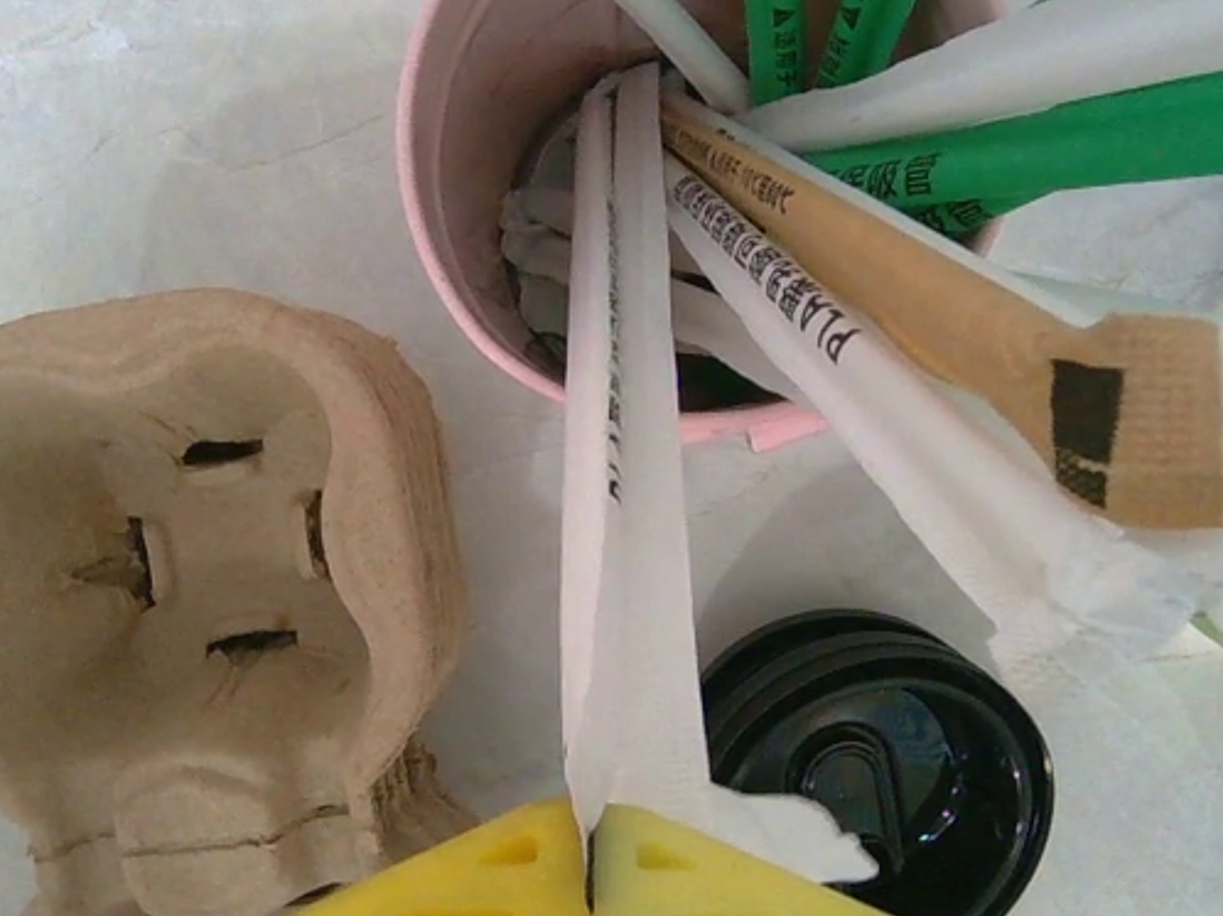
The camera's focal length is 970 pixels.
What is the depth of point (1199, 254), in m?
0.25
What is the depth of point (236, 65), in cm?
26.3
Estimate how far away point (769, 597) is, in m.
0.27
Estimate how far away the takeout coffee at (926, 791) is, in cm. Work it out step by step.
Real span ≈ 9.1 cm
Edges: (747, 636), (1029, 880)
Apparent span = √((1029 - 747)² + (880 - 636)²) = 373 px
Distance = focal length · real span / apparent span = 970 · 9.1 / 373 = 23.7 cm
